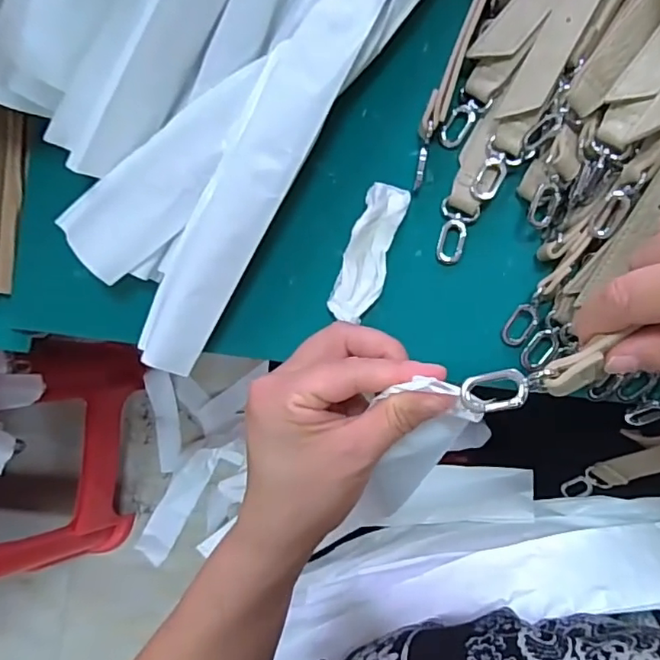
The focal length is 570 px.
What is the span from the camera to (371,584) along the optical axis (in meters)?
0.418

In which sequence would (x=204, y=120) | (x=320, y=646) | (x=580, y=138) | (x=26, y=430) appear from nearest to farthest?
(x=580, y=138) < (x=204, y=120) < (x=320, y=646) < (x=26, y=430)

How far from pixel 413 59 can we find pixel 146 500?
3.496ft

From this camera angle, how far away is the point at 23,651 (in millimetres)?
1352

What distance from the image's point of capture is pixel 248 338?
39.5cm

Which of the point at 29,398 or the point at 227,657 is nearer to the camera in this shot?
the point at 227,657

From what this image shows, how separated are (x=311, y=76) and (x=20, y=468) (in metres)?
1.194

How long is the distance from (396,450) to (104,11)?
0.290m

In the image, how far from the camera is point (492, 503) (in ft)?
1.508

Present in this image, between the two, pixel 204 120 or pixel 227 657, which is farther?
pixel 204 120

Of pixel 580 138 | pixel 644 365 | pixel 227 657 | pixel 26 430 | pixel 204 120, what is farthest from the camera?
pixel 26 430

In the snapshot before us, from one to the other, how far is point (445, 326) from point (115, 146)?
0.766 feet

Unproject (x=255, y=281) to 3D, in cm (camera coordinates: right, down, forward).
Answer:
(-4.5, -3.1, 39.3)

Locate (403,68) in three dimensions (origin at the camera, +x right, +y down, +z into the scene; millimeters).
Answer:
(54, -178, 392)

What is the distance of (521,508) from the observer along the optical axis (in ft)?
1.467

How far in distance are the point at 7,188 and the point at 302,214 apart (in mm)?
204

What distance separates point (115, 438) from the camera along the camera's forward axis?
3.660 ft

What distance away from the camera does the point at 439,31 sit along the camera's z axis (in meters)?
0.387

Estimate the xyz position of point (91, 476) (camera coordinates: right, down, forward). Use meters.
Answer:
(-0.398, 0.259, 1.066)

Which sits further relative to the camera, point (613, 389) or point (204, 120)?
point (204, 120)

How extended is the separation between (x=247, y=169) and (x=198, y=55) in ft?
0.283

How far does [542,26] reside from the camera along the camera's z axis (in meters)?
0.349

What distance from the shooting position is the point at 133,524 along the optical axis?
1207 mm
